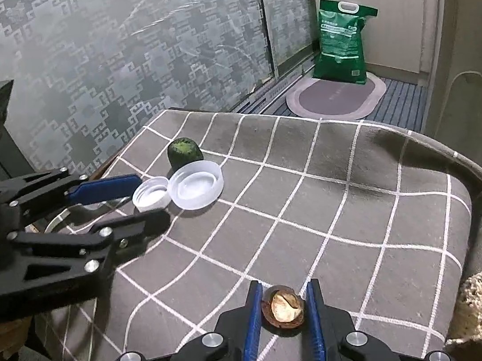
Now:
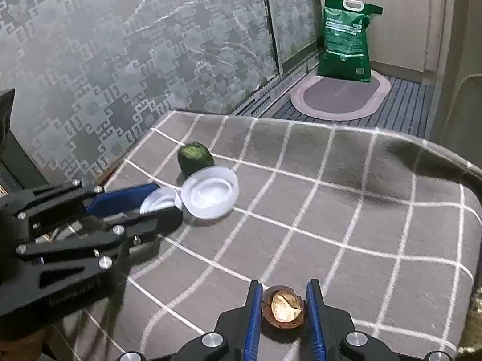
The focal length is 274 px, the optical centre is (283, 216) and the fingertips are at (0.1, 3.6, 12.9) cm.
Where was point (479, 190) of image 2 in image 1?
[467, 180]
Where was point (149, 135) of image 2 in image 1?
[141, 132]
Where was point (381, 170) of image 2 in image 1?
[366, 162]
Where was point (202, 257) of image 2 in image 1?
[189, 249]
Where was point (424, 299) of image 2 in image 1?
[410, 288]
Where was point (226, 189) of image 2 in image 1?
[211, 181]
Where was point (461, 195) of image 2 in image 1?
[448, 184]
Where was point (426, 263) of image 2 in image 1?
[412, 252]
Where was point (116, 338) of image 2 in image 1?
[109, 333]
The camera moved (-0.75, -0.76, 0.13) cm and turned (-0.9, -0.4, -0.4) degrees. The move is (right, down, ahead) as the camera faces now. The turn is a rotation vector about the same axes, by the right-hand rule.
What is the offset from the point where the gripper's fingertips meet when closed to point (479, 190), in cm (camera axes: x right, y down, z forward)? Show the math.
Match in image 1: (467, 180)
Lens distortion: too large to triangulate
Depth ≈ 14.1 cm
Right of the camera ≈ 12.5 cm
Down from the camera ≈ -1.7 cm
Offset = (right, down, depth) − fingertips = (12.5, -1.7, 14.1) − (0.1, 3.6, 12.9) = (12.4, -5.3, 1.2) cm
Would the fingertips close on that exact spot? no
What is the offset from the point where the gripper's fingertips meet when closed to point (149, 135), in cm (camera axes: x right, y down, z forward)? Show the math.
Match in image 1: (141, 132)
Lens distortion: too large to triangulate
Depth ≈ 22.2 cm
Right of the camera ≈ -12.3 cm
Down from the camera ≈ -7.5 cm
Offset = (right, down, depth) − fingertips = (-12.3, -7.5, 22.2) − (0.1, 3.6, 12.9) = (-12.4, -11.1, 9.3) cm
Would the fingertips close on that exact spot? no
